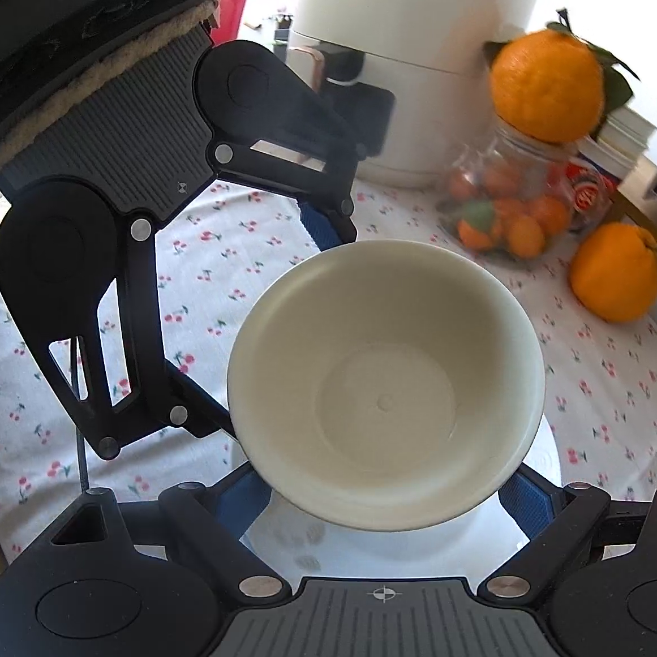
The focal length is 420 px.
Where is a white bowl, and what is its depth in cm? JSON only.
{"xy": [385, 373], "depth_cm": 15.8}
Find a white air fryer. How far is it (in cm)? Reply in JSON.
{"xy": [389, 46], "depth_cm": 29.8}
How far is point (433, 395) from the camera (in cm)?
15.4
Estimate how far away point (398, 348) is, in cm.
16.1
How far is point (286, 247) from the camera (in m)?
0.334
